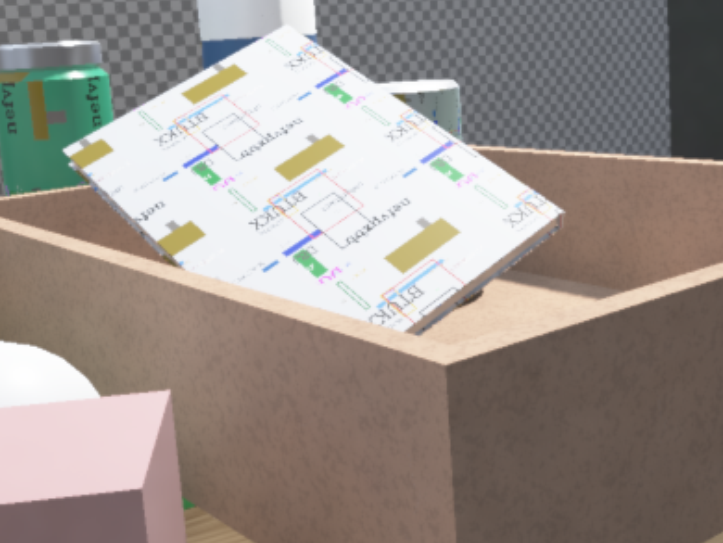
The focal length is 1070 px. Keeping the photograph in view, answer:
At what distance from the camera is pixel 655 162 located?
0.536 m

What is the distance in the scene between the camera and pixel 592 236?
581mm

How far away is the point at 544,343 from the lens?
0.252 metres

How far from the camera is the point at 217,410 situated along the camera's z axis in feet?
1.081

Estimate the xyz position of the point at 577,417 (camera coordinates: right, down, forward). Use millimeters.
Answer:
(53, 36, 262)

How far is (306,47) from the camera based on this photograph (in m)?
0.562

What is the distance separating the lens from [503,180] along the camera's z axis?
480 mm

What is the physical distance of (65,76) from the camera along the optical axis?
0.591m

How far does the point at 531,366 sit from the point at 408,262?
0.207m

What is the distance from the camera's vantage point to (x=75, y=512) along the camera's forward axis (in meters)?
0.218

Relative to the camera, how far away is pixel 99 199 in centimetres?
59.3

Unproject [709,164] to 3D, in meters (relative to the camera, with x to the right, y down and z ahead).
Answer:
(0.169, -0.052, 0.509)

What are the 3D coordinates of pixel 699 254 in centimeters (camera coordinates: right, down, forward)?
(16.8, -0.8, 52.5)
